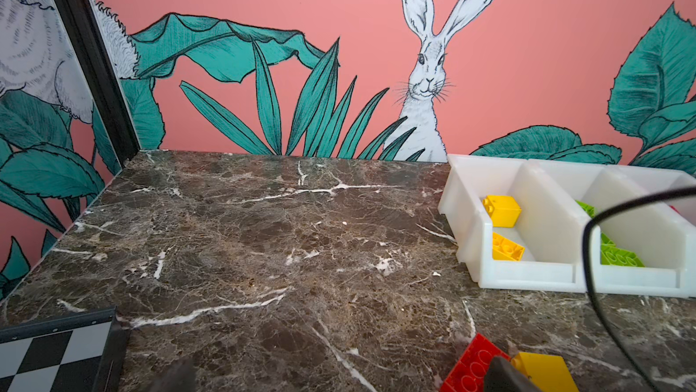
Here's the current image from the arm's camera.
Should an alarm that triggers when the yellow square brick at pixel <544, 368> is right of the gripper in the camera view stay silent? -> no
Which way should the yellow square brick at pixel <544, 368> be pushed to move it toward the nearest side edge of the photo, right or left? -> right
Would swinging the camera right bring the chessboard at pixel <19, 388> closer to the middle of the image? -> no
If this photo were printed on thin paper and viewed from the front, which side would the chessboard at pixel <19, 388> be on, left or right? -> left
